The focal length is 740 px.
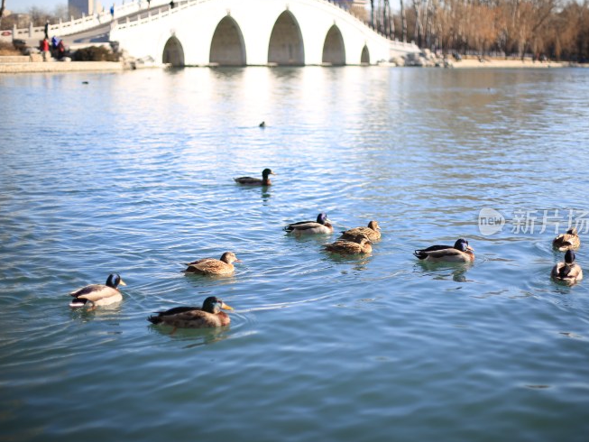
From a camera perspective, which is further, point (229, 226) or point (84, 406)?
point (229, 226)

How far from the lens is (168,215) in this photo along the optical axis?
420 inches

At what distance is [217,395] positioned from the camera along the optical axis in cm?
512

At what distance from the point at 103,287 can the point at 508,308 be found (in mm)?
3683

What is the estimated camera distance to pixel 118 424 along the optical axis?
15.4 feet

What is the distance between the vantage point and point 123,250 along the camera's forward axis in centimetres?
876

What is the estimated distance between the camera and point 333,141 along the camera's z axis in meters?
18.7

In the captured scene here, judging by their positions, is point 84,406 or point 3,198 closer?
point 84,406

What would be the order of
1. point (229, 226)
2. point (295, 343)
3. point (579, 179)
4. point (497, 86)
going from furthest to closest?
point (497, 86)
point (579, 179)
point (229, 226)
point (295, 343)

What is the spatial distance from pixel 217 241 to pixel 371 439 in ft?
16.5

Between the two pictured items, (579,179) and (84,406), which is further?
(579,179)

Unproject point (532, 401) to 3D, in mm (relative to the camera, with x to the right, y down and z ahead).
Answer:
(1626, 1235, 4982)

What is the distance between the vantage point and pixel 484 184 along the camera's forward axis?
1289cm

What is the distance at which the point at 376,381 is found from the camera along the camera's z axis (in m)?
5.31

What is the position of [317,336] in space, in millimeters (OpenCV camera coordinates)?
(196, 965, 6133)

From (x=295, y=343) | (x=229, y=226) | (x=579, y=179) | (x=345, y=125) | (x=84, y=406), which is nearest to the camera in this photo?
(x=84, y=406)

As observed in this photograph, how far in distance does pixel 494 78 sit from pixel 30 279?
5128cm

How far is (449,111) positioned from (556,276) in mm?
20124

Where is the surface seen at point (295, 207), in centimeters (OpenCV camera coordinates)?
(1, -21, 1133)

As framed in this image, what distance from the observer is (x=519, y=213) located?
10.6 m

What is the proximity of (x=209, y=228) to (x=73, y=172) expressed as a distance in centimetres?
506

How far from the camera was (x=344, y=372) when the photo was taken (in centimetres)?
546

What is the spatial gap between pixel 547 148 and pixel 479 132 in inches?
135
